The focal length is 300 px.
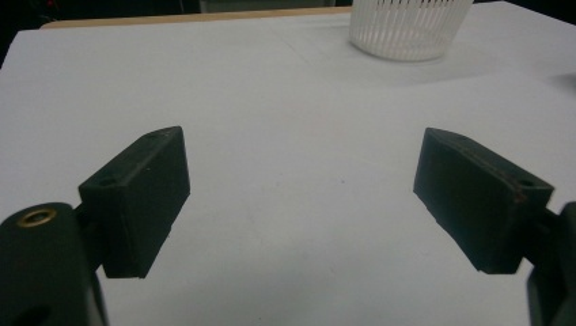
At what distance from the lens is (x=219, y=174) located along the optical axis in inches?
7.24

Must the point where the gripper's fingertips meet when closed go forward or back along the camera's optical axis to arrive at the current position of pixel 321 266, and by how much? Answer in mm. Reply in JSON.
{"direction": "forward", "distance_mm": 36}

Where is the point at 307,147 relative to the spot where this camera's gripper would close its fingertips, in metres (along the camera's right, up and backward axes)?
(0.009, 0.007, -0.103)

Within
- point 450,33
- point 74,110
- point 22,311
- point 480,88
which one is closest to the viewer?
point 22,311

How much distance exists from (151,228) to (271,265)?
0.077 m

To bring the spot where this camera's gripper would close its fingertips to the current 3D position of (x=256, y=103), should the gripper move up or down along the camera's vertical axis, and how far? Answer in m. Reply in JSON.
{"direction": "up", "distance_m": 0.045}

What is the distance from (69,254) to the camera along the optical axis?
0.180 feet

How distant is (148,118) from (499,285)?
24.1 cm

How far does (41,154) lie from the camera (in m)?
0.184

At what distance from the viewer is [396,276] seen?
0.143 meters

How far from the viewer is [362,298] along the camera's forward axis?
0.134 m

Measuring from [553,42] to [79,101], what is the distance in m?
0.608

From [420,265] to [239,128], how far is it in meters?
0.148

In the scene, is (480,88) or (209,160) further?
(480,88)

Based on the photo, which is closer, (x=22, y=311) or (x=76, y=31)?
(x=22, y=311)

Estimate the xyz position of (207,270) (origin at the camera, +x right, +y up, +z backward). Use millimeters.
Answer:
(-38, -50, -137)

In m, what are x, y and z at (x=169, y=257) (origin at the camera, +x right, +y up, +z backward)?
(-0.057, -0.045, -0.140)

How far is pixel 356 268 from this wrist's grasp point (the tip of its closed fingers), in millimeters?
73

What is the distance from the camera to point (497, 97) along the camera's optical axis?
11.60 inches

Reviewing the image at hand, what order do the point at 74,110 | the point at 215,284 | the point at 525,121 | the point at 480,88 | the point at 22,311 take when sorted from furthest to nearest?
the point at 480,88 → the point at 525,121 → the point at 74,110 → the point at 215,284 → the point at 22,311

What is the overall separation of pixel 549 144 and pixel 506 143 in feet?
0.127

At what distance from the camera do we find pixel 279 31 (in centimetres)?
38.4

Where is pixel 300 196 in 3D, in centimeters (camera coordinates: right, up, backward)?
(0.7, -2.0, -17.6)

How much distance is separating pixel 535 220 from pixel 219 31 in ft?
1.236

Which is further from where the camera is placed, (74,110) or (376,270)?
(74,110)

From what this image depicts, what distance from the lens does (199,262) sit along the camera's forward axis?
0.139 m

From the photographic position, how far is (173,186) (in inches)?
3.57
